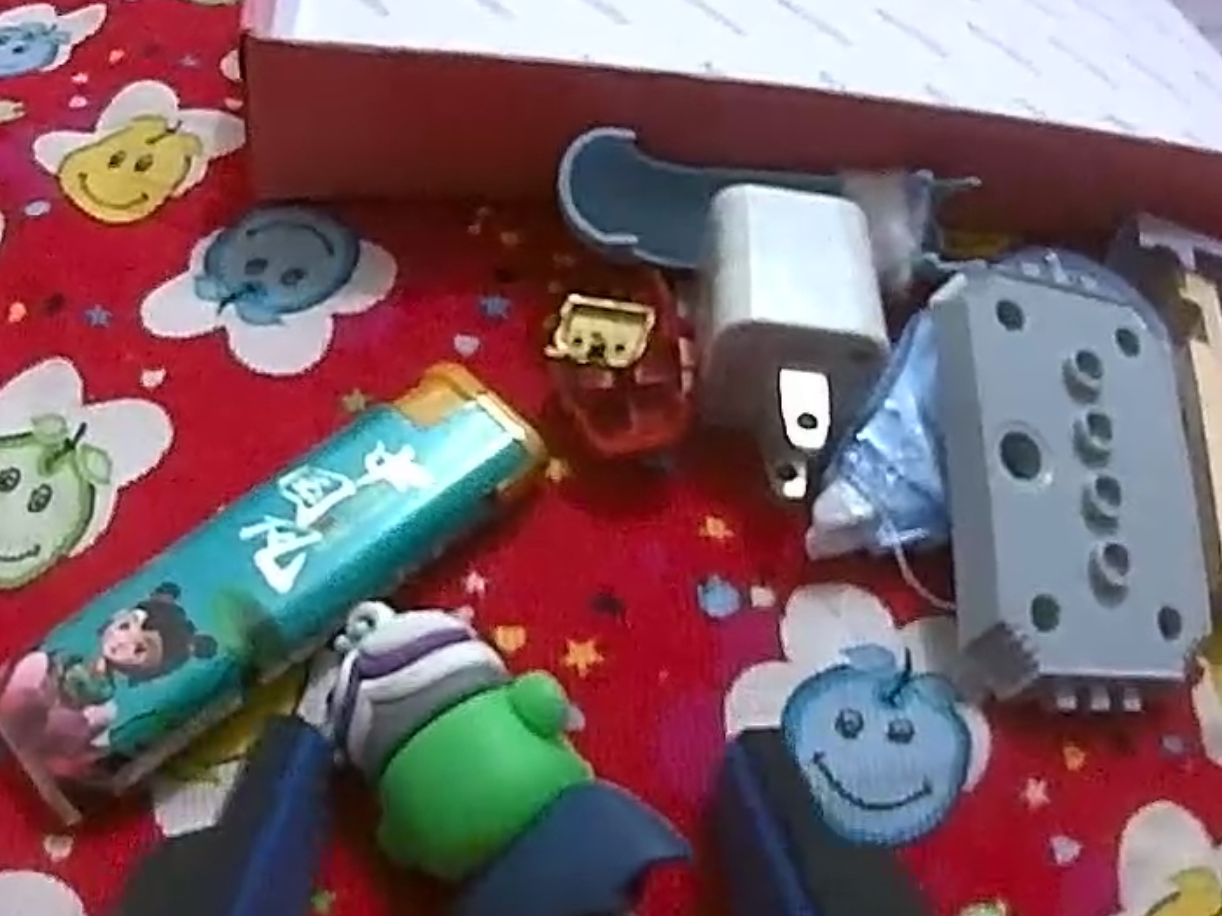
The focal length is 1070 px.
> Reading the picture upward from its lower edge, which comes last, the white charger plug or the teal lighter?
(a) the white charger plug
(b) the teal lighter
(a) the white charger plug
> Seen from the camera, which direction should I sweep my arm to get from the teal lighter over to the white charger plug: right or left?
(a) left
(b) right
(b) right
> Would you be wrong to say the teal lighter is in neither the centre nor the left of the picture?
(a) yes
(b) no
(a) yes
